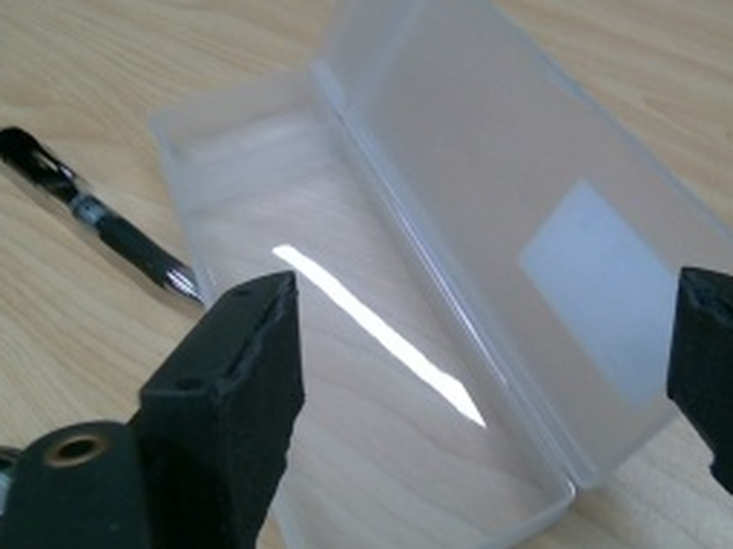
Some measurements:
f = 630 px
Q: Going by depth from the camera, is the spot at pixel (481, 314) the nearer one relative to the black pen seen at (96, 217)? Answer yes or no.
A: yes
Q: what is distance of the case seen at (400, 194) to the camera
Measure in centimeters.
A: 24.3
Q: How far away does the spot at pixel (50, 104) sit from the point where this was shot (centimeters)?
A: 30.9
Q: How much further from the lens than the spot at pixel (87, 133) is the spot at pixel (21, 12) (centimeters)?
A: 7.1
Q: Give me the range from the camera to the spot at pixel (21, 102). Measure in centimeters.
A: 31.3
Q: What is the distance between the camera and the spot at pixel (337, 518) (centimeters)?
A: 17.9
